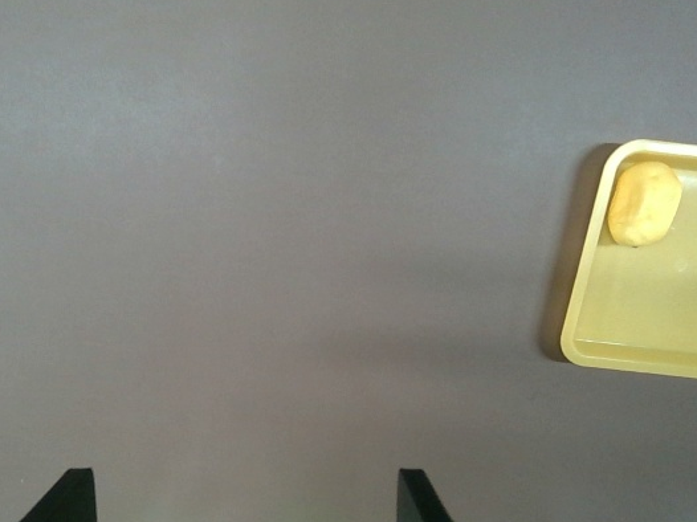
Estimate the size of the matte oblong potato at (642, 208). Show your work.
Physical size: about 9.2 cm
Opposite edges: (631, 246), (657, 162)
Size in the image = sqrt((657 - 631)^2 + (246 - 162)^2) = 88 px
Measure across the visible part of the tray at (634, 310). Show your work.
Physical size: about 26.6 cm
Opposite edges: (630, 142), (630, 370)
Size in the image = 370 - 142 = 228 px
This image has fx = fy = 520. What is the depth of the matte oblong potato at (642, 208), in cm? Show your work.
Distance from the camera = focal length * physical size / size in the image = 520 * 9.2 / 88 = 54.4 cm
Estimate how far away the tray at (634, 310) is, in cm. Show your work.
Distance from the camera = focal length * physical size / size in the image = 520 * 26.6 / 228 = 60.7 cm
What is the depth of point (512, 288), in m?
0.62
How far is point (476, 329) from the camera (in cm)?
63.1
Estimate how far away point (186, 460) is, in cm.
69.1
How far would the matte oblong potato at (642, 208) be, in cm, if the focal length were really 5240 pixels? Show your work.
Distance from the camera = focal length * physical size / size in the image = 5240 * 9.2 / 88 = 547.8 cm
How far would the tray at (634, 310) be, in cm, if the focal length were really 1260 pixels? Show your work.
Distance from the camera = focal length * physical size / size in the image = 1260 * 26.6 / 228 = 147.0 cm
